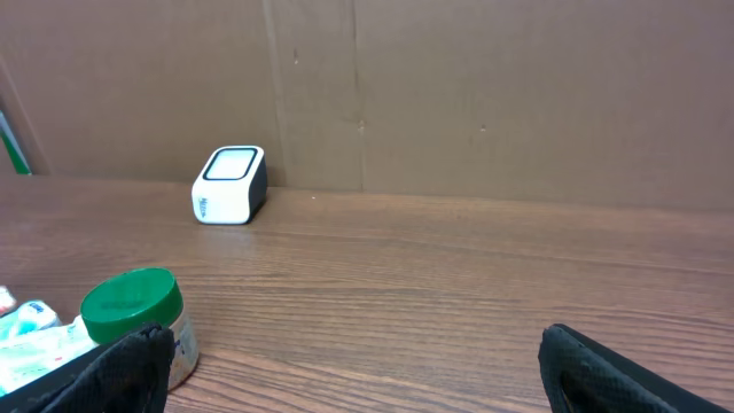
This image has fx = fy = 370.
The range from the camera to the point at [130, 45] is 67 cm.
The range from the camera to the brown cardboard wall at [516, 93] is 54 cm.
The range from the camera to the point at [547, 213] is 56 cm.
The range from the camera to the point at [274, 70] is 61 cm.
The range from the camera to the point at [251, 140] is 68 cm.
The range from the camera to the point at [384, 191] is 65 cm.
